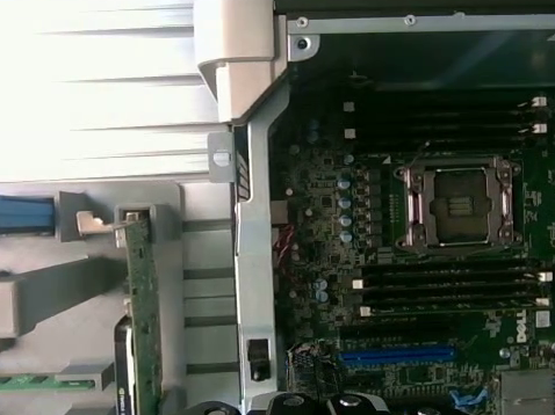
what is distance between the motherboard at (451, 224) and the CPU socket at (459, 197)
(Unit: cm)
2.2 centimetres.
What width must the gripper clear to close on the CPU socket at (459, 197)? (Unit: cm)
8.5 centimetres.
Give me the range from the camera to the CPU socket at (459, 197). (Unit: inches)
14.1 inches.
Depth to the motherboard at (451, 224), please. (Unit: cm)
35.9 centimetres.
